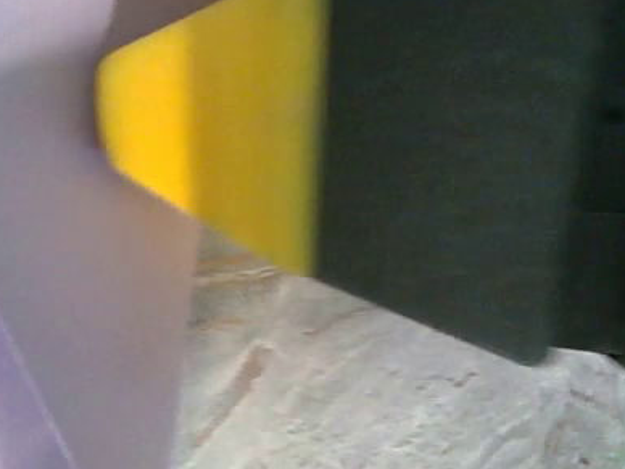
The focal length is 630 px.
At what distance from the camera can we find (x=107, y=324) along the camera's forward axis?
0.105 meters

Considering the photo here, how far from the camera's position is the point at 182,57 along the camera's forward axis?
80mm

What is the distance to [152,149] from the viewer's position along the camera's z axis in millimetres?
86

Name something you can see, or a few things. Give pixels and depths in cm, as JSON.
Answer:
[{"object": "sheet", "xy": [36, 213], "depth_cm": 9.5}]

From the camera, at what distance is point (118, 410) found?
10.8 centimetres

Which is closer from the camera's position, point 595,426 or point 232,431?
point 232,431

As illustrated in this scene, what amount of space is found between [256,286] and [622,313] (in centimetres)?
6.8

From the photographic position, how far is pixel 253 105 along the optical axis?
0.243 ft

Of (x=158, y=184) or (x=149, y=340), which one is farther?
(x=149, y=340)

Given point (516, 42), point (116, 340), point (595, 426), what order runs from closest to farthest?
1. point (516, 42)
2. point (116, 340)
3. point (595, 426)

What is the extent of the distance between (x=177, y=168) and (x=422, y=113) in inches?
1.29

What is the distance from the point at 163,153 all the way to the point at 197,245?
34 millimetres

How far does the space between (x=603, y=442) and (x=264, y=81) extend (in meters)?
0.292

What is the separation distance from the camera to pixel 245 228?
0.078m

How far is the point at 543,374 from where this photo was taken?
23.3 centimetres

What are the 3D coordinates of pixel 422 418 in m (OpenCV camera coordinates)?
(0.032, 0.053, 0.178)

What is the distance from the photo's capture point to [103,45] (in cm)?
9.9

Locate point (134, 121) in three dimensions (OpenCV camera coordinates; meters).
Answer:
(-0.024, -0.015, 0.088)
